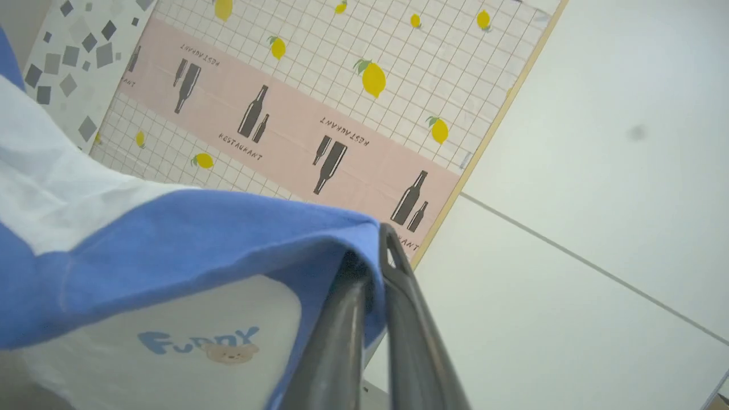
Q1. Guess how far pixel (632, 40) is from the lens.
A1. Depth: 85 cm.

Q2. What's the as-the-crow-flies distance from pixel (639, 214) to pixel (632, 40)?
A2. Approximately 56 cm.

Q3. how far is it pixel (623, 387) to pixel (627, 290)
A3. Straight line: 33 cm.

